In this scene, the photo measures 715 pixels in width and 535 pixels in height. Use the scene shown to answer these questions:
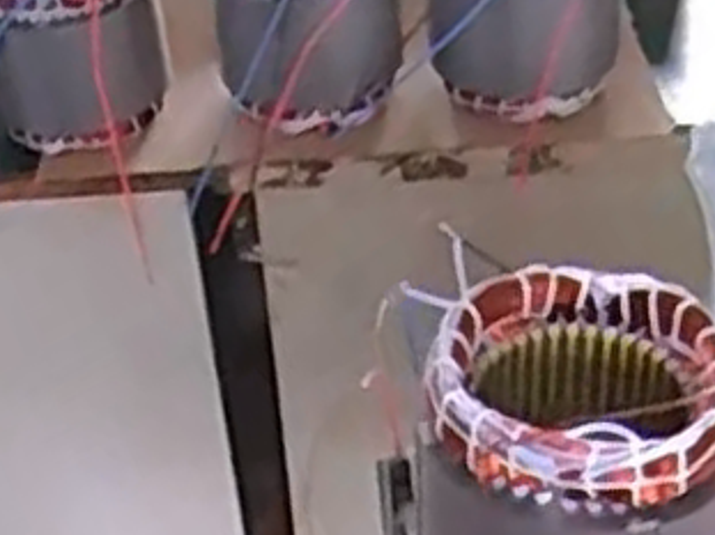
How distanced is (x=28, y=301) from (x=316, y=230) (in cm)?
28.4

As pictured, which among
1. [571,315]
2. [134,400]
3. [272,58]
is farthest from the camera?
[134,400]

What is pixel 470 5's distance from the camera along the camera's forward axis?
120.6cm

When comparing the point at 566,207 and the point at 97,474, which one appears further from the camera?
the point at 97,474

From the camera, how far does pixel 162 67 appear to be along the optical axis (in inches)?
51.65

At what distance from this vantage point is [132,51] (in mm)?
1281

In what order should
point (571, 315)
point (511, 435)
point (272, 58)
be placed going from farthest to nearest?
1. point (272, 58)
2. point (571, 315)
3. point (511, 435)

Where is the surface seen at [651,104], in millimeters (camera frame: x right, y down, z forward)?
(257, -143, 1301)

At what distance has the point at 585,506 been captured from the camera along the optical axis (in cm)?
67.6

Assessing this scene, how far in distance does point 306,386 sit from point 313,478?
13.4 centimetres

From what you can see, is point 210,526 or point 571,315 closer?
point 571,315

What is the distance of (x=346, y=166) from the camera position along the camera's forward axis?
1270 millimetres

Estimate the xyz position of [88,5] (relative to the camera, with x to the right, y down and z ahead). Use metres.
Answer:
(-0.222, -0.216, 1.213)

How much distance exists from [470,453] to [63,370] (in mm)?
835

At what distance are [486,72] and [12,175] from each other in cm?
42.5

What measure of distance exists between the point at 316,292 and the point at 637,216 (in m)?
0.307

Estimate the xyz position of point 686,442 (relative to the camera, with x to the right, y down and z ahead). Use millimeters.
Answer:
(145, 77, 666)

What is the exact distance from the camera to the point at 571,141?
128.6 cm

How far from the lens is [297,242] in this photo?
1.344 meters

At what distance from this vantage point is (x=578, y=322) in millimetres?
774

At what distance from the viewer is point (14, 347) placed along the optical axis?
142.7cm

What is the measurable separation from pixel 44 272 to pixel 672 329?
0.753 m

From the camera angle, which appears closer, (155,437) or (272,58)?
(272,58)
